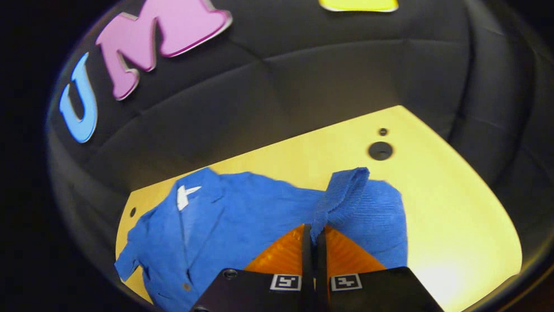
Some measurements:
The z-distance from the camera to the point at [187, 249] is 28.9 centimeters.
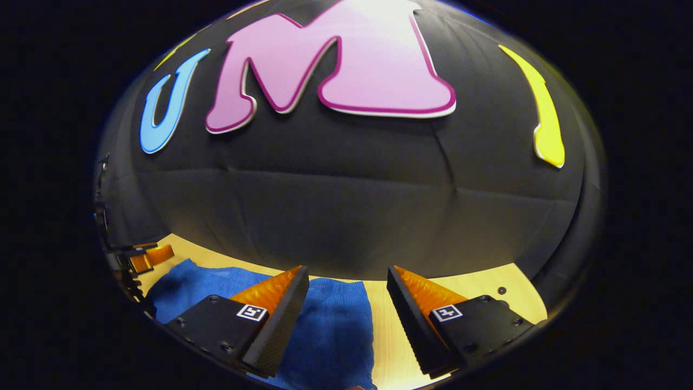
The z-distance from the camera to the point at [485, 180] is 16.8 centimeters.
